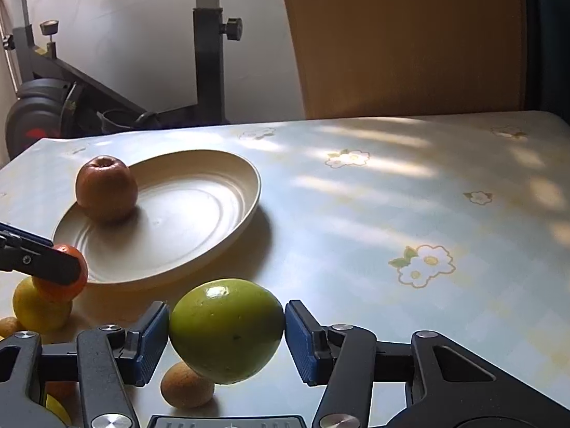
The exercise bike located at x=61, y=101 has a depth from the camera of 998 mm.
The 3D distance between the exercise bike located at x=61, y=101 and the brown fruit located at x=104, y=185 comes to 811 mm.
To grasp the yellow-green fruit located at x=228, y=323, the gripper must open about 38 mm.
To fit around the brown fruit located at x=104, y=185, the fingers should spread 58 mm.
